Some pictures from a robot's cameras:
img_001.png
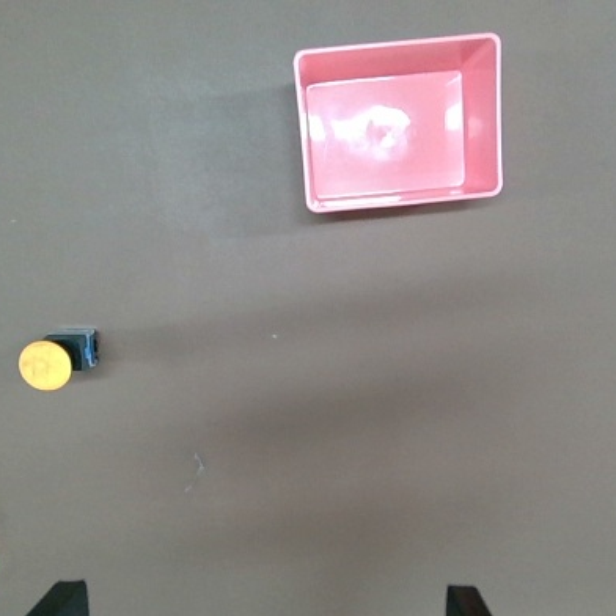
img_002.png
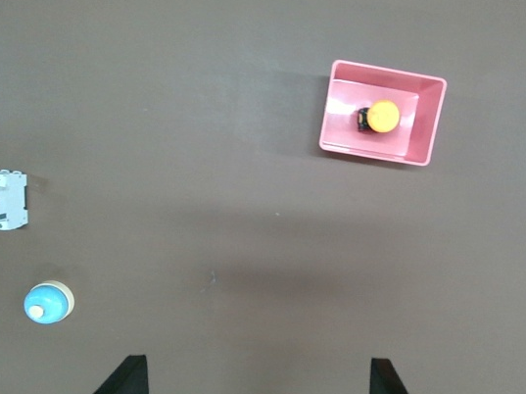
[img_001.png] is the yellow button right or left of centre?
left

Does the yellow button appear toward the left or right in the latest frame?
right

